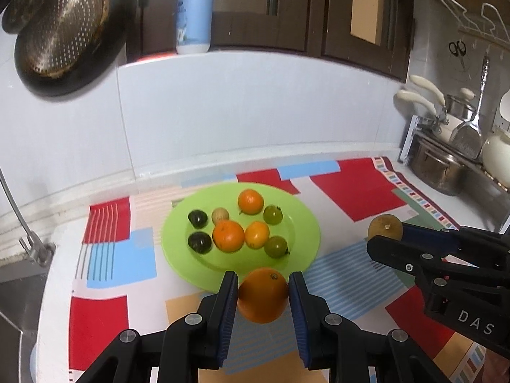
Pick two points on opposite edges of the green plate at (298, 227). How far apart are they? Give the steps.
Real size ≈ 21.8 cm
Edge pixels: (162, 249), (316, 219)
Size in the image = √((316 - 162)² + (249 - 219)²) = 157 px
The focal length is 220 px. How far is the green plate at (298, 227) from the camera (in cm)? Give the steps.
Depth = focal length × real size / size in the image = 220 × 21.8 / 157 = 30.5 cm
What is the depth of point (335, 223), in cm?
34.9
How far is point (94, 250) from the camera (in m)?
0.259
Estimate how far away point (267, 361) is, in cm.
18.5
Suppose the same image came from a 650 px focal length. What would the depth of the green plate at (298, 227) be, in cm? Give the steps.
Depth = focal length × real size / size in the image = 650 × 21.8 / 157 = 90.3 cm
